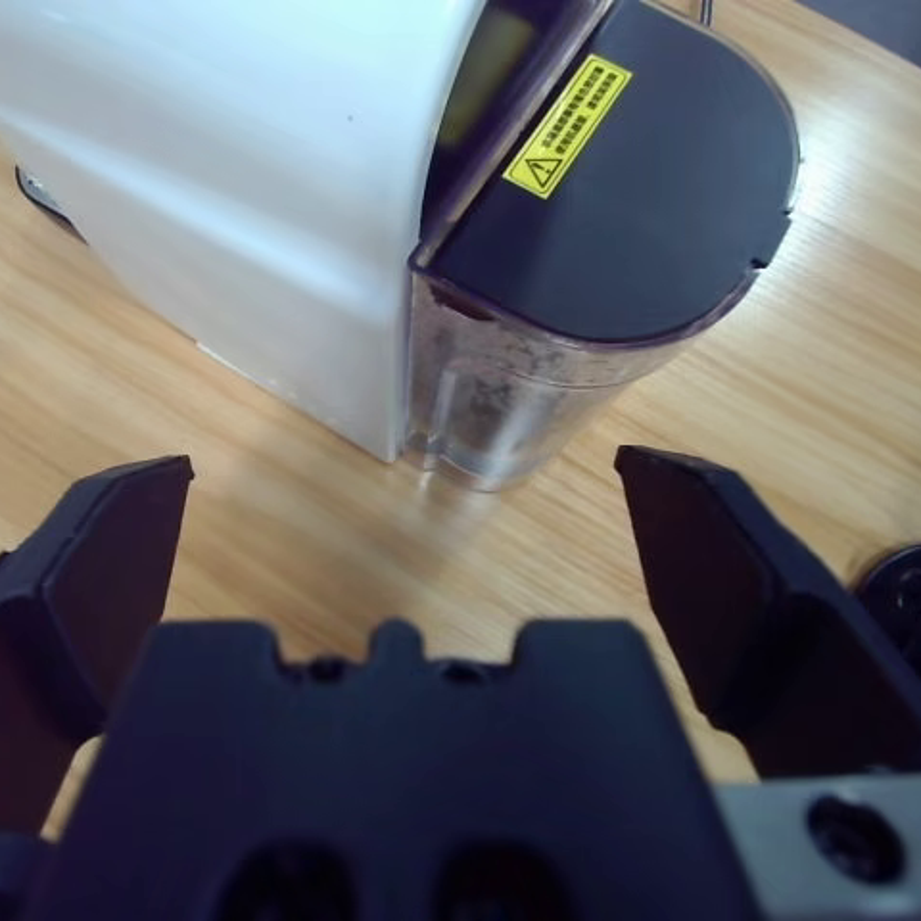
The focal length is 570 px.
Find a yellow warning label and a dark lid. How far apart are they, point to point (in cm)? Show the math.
Yellow warning label: pixel (566, 127), depth ≈ 14.0 cm
Dark lid: pixel (628, 185), depth ≈ 13.6 cm
Gap in the image plane ≈ 2.1 cm
Depth gap = 14.0 - 13.6 = 0.4 cm
Total distance = √(gap in the image plane² + depth gap²) = √(2.1² + 0.4²) = 2.1 cm
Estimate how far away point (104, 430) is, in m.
0.296
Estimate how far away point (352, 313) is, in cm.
16.1
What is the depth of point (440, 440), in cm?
23.8
